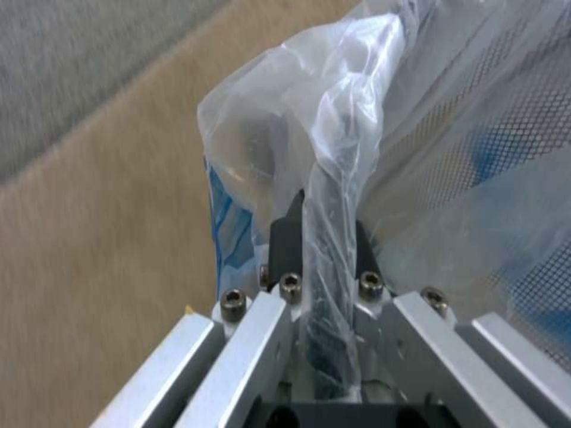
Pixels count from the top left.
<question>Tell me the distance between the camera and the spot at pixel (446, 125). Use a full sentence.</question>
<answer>Looking through the camera, the spot at pixel (446, 125) is about 20.1 cm away.</answer>
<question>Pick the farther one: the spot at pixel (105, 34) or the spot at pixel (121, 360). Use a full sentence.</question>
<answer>Comparing the spot at pixel (105, 34) with the spot at pixel (121, 360), the object at greater depth is the spot at pixel (105, 34).</answer>
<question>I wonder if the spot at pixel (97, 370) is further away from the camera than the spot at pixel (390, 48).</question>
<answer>yes</answer>
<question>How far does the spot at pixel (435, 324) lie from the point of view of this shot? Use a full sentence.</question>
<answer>The spot at pixel (435, 324) has a depth from the camera of 7.8 cm.</answer>
